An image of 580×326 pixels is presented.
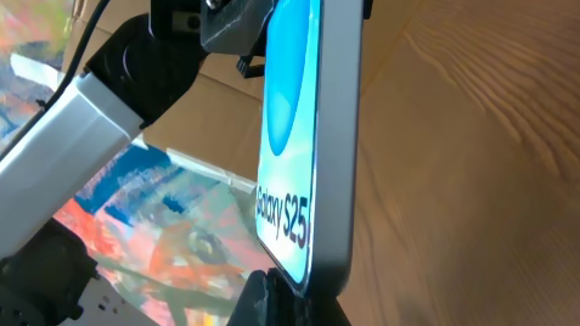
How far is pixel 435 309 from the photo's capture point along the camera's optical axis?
1.367 feet

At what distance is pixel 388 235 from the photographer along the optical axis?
1.803 feet

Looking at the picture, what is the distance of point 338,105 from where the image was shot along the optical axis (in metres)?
0.065

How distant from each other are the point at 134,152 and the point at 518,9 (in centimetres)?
80.9

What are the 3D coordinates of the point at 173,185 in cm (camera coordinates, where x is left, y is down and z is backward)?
(29.4, 5.6, -98.1)

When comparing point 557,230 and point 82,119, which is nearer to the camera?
point 82,119

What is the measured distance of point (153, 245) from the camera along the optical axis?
1078 mm

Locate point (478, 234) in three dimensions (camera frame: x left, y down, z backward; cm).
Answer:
(-18.8, 7.1, -40.3)

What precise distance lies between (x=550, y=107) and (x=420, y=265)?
0.700 feet

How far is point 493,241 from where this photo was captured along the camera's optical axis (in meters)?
0.383

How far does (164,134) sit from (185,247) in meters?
0.353

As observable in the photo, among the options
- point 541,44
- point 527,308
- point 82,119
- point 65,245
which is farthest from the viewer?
point 541,44

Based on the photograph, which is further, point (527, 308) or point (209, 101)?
point (209, 101)

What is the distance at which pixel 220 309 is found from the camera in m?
1.211

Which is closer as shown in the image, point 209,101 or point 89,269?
point 89,269

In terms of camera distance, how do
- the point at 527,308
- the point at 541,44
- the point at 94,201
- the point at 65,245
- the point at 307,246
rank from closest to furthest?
the point at 307,246
the point at 527,308
the point at 65,245
the point at 541,44
the point at 94,201

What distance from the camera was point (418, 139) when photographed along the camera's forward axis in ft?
1.884

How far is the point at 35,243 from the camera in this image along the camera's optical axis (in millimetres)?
339

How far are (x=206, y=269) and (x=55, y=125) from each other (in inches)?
36.58

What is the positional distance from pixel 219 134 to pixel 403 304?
572mm

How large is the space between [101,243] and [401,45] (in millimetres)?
918

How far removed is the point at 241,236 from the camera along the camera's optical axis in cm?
106.7

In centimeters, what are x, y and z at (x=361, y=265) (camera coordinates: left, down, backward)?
(-10.3, 14.9, -58.2)
